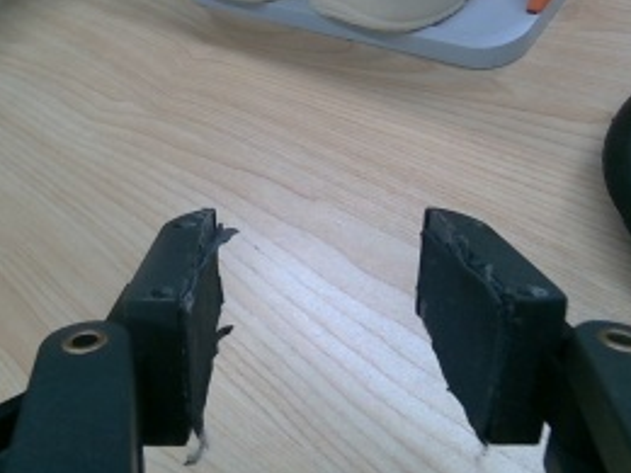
### Quick one: pixel 256,23 nearer the lens than pixel 277,292?
No

### Quick one: pixel 256,88 nearer the lens than pixel 593,209?
No

### Quick one: pixel 442,93 nearer the lens than pixel 122,141?
Yes

### Report the depth value at pixel 168,246. Measure in centimetres.
8.9

### Give an estimate of the distance between pixel 256,23 and pixel 256,88. Measure in centimetres.
6.3

### In the actual world, pixel 168,246 is how far from pixel 122,141 (centimetres)?
22.9

### dist pixel 442,93 to pixel 593,209 (centimetres)?
8.9

